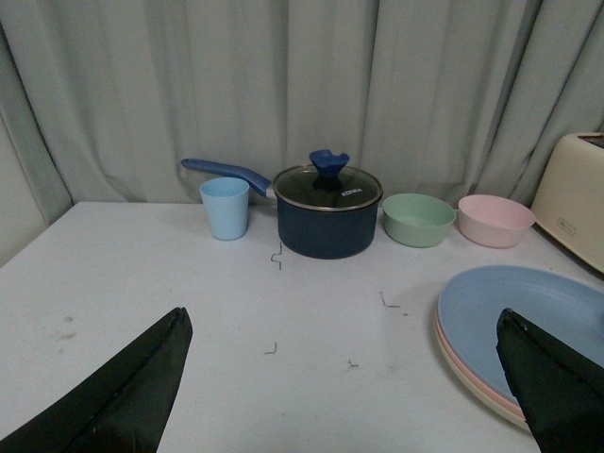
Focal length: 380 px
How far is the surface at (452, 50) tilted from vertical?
7°
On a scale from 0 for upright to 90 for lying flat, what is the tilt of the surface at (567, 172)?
2°
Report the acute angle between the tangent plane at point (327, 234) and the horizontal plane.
81°
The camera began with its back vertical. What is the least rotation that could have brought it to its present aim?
29°
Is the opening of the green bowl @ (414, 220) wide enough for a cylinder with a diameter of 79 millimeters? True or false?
True
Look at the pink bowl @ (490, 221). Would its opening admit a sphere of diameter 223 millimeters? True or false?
False
